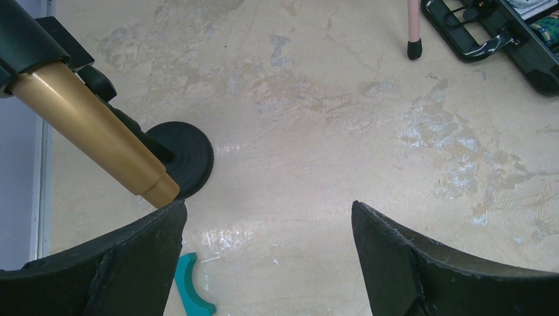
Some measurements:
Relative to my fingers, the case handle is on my right.
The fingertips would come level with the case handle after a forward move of 29.0 centimeters.
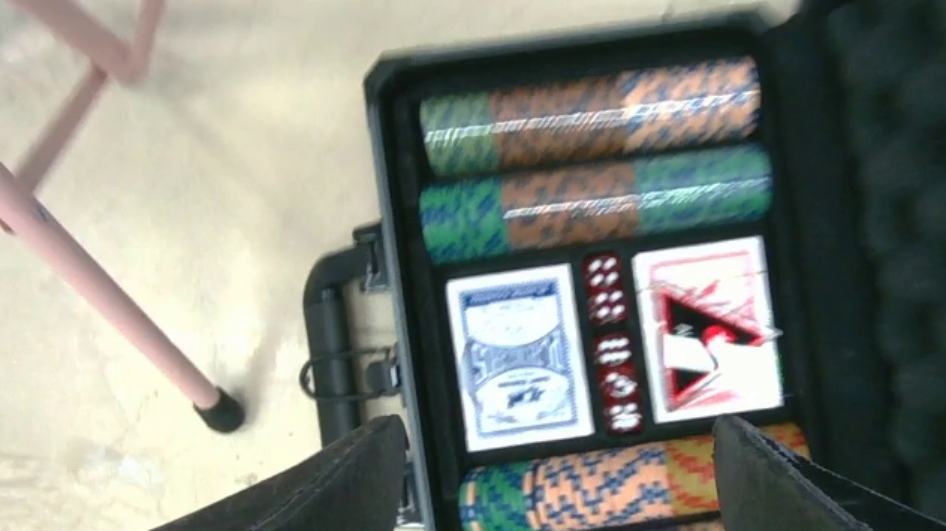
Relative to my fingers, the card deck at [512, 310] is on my left.
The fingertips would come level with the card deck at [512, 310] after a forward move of 16.9 centimeters.
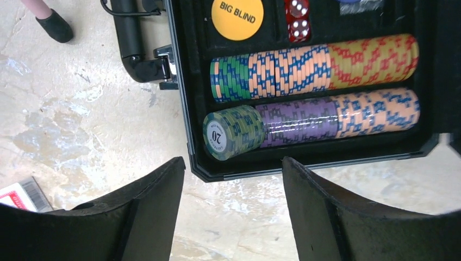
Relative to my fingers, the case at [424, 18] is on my right.
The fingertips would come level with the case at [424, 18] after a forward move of 11.3 centimeters.
